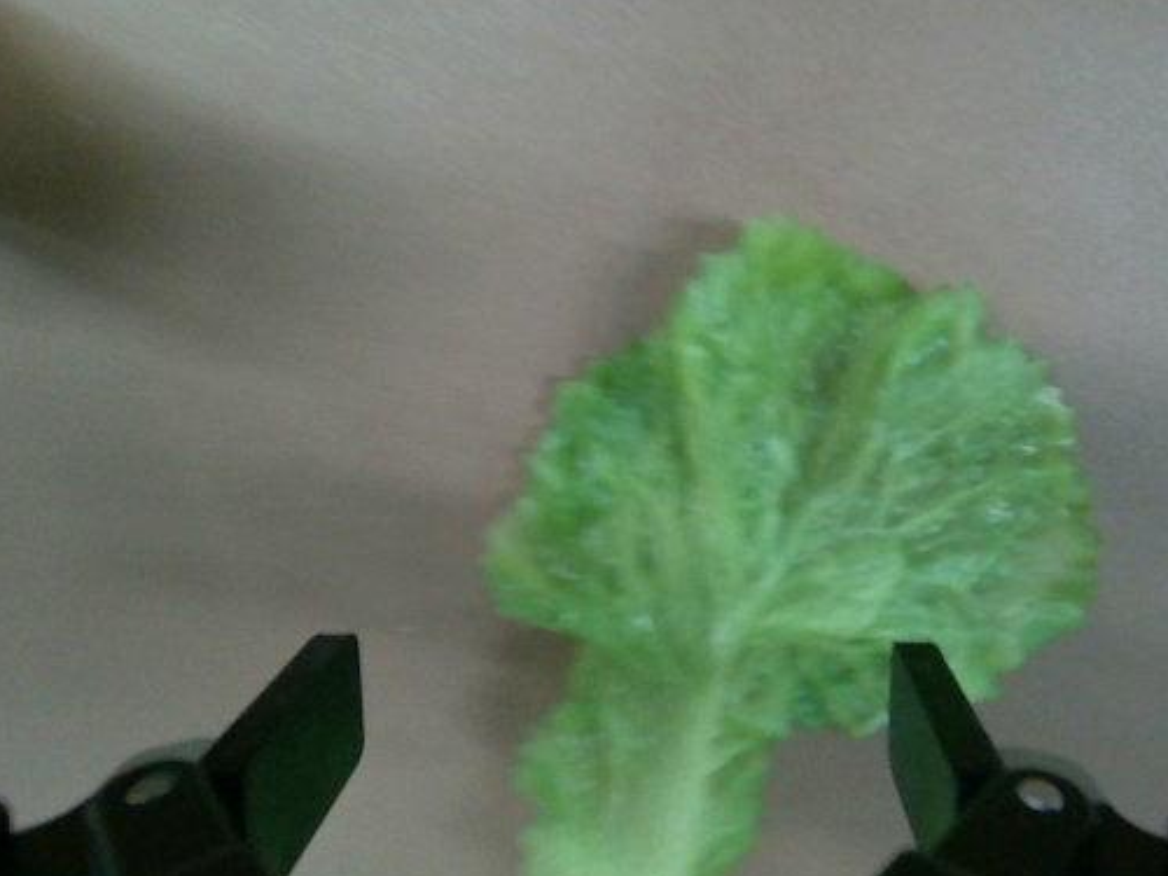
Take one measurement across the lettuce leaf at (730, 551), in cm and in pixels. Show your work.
Actual size ≈ 10.5 cm
Endpoints: (598, 364), (860, 734)
Apparent size = √((860 - 598)² + (734 - 364)²) = 453 px
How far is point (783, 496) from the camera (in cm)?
18.2
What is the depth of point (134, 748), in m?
0.214
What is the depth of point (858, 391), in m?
0.183
